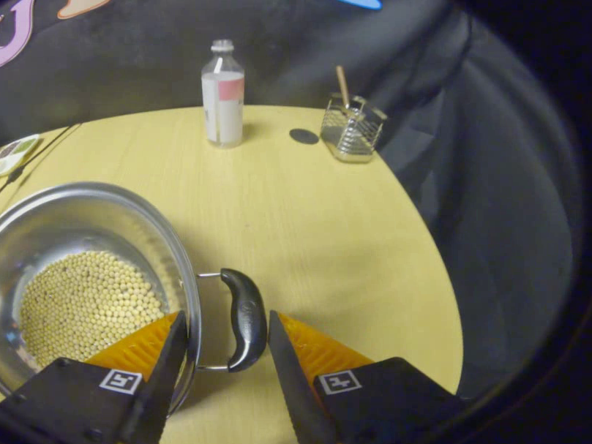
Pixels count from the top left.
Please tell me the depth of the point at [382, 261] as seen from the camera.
280 millimeters from the camera.
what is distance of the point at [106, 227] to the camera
Its depth is about 173 millimeters.
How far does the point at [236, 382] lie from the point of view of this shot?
About 158 millimeters from the camera.
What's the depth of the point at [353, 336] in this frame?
About 213 millimeters.
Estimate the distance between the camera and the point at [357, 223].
Approximately 308 millimeters.
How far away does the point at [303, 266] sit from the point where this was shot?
It's 250 millimeters away.
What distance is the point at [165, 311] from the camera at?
The camera is 172 millimeters from the point at [165, 311].
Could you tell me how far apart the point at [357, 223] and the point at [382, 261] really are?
I get 66 millimeters.
